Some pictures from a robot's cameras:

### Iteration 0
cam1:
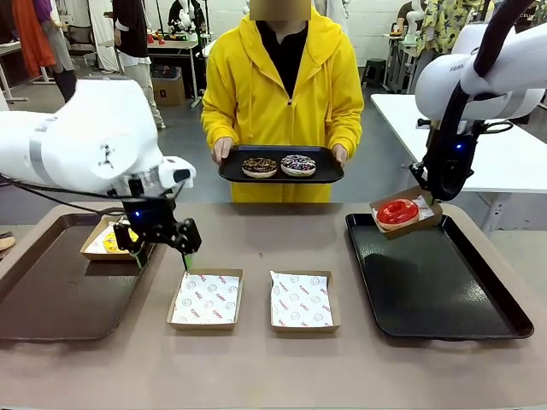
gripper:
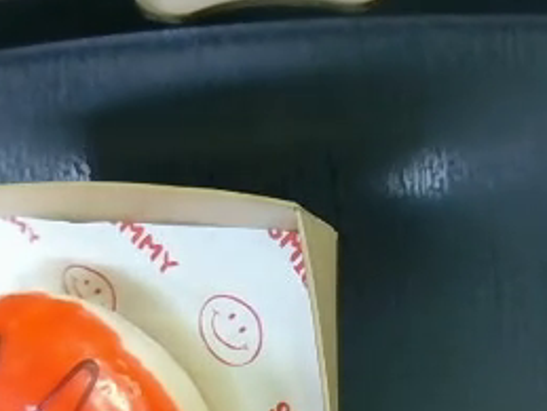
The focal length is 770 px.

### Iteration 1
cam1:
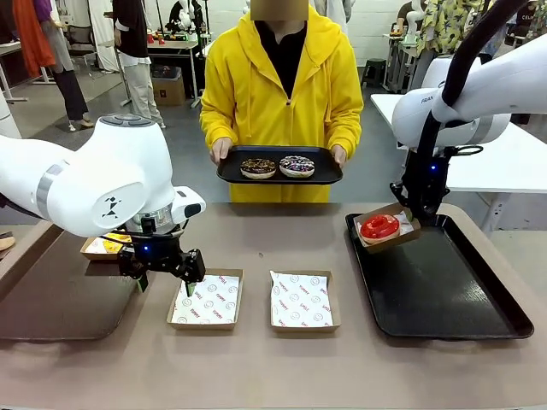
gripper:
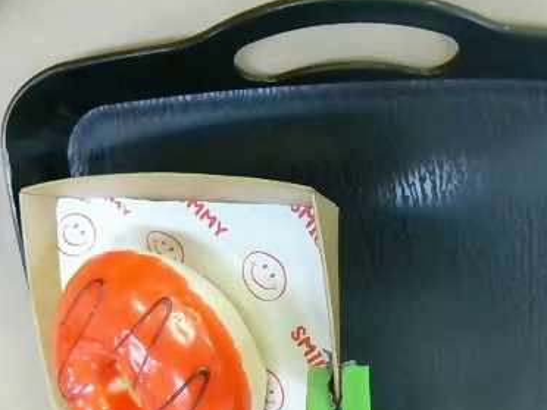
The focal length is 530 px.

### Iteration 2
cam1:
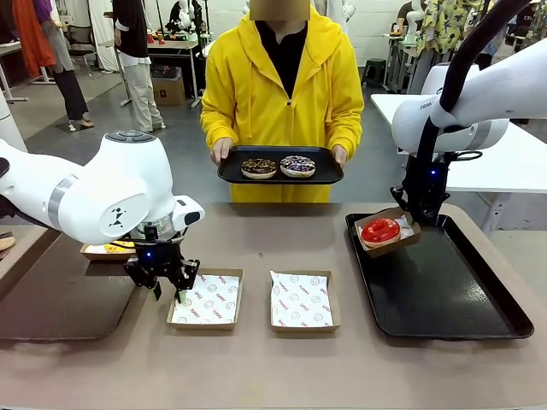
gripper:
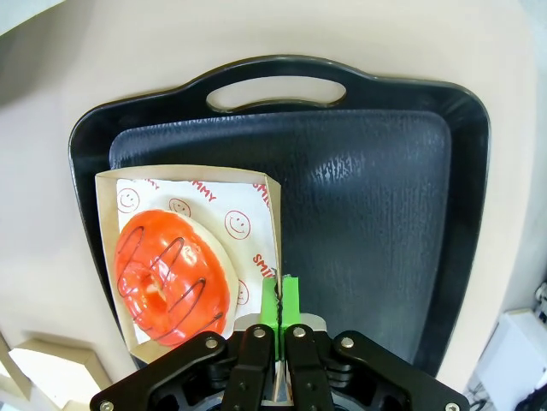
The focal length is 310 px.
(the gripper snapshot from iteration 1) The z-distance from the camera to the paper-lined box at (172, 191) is 0.173 m.
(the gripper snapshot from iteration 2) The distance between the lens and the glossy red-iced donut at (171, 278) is 0.159 m.
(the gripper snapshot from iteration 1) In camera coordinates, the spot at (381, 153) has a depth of 0.216 m.
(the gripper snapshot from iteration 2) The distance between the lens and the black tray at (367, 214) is 0.218 m.
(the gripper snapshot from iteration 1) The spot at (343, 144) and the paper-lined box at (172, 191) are 0.078 m apart.
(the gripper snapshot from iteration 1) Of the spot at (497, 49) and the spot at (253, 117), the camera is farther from the spot at (253, 117).
